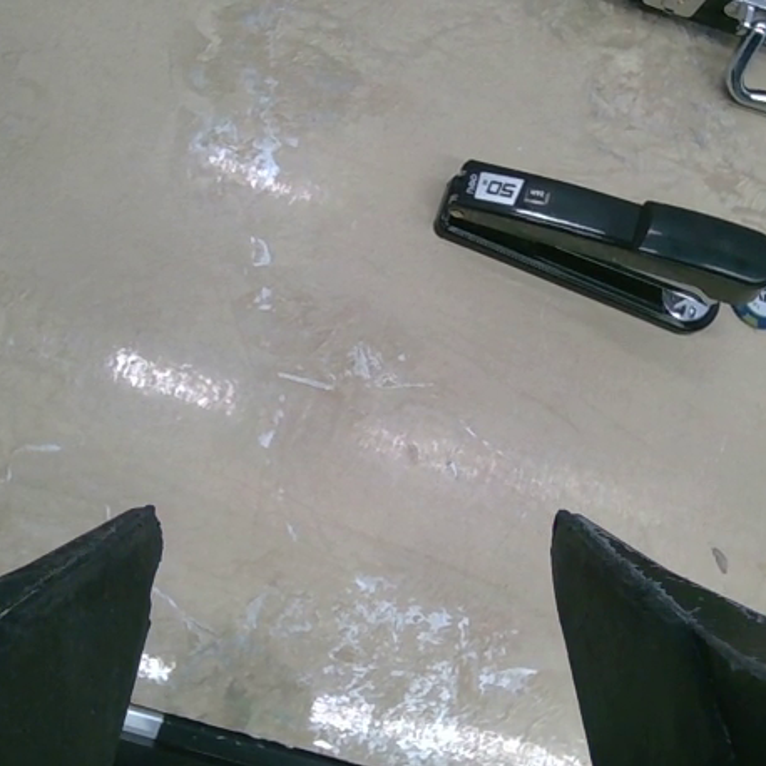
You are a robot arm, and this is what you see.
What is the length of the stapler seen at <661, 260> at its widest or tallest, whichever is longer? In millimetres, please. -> I'd say 145 mm.
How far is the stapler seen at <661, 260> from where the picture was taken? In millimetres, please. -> Approximately 308 mm.
